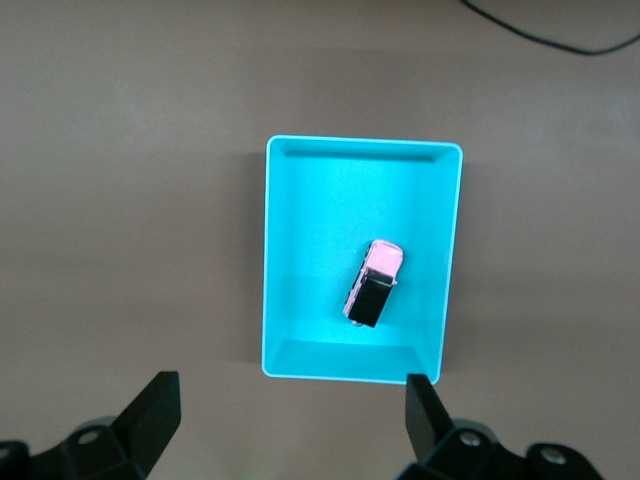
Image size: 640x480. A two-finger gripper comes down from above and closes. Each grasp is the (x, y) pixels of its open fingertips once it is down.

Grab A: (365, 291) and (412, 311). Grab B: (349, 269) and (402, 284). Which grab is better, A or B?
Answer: B

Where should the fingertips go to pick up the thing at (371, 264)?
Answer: [[351, 272], [395, 288]]

